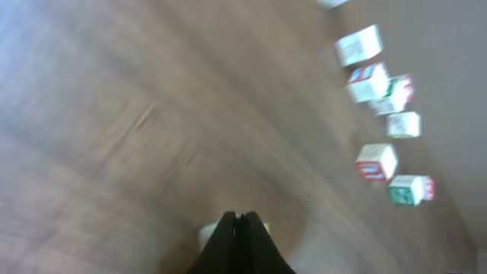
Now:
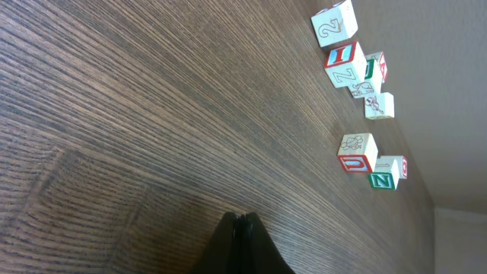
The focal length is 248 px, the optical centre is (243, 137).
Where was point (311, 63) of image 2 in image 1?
[335, 79]
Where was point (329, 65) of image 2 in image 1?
[351, 81]
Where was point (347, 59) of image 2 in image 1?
[367, 77]
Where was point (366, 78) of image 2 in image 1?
[387, 95]
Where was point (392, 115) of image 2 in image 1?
[418, 134]
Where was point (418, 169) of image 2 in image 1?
[453, 200]
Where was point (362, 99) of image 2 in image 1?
[386, 117]
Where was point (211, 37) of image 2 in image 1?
[252, 50]
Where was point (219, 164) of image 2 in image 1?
[249, 144]
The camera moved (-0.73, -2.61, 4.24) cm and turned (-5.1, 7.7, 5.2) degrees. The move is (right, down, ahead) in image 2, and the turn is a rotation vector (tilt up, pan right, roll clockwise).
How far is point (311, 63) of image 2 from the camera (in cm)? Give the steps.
Match in image 1: (335, 79)
Lens distortion: small
Without the rotation = (335, 79) rotated by (5.1, -7.7, -5.2) degrees = (294, 51)
Parallax in x = 294 - 311 = -17 px
Pixels from centre = 294 - 243 = 51 px
Depth = (focal length * move right - pixels from centre * move ahead) / parallax = (248 * (-0.73) - 51 * 4.24) / (-17) = (-181.04 - 216.24) / (-17) = -397.28 / (-17) = 23.4 cm
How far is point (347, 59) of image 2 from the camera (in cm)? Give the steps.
Match in image 1: (367, 77)
Lens distortion: small
Without the rotation = (367, 77) rotated by (5.1, -7.7, -5.2) degrees = (324, 48)
Parallax in x = 324 - 347 = -23 px
Pixels from centre = 324 - 243 = 81 px
Depth = (focal length * move right - pixels from centre * move ahead) / parallax = (248 * (-0.73) - 81 * 4.24) / (-23) = (-181.04 - 343.44) / (-23) = -524.48 / (-23) = 22.8 cm
